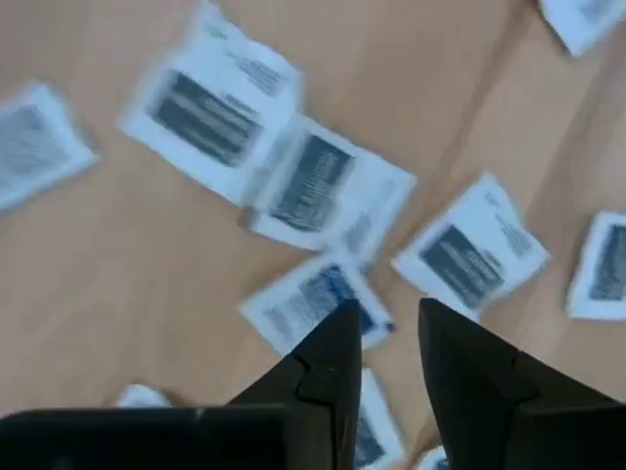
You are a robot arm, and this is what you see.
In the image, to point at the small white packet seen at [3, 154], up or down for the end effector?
up
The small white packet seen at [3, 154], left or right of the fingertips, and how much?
left 13.2cm
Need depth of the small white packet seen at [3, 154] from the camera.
14.7cm
